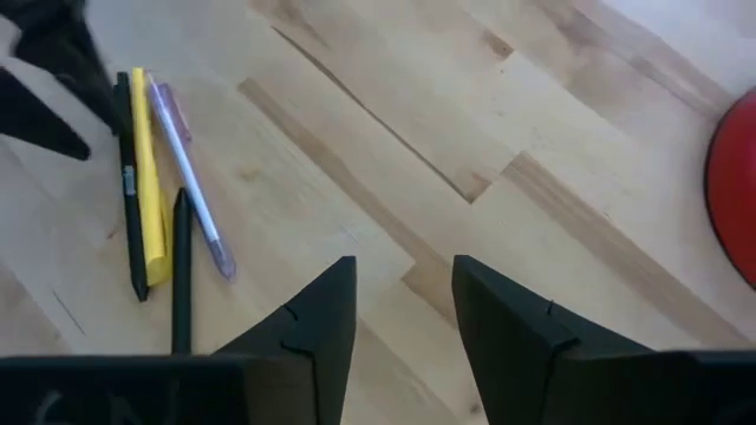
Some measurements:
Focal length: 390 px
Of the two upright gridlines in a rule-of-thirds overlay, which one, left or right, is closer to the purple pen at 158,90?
left

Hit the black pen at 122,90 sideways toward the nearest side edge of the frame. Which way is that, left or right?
left

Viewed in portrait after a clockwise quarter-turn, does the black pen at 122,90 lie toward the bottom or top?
top

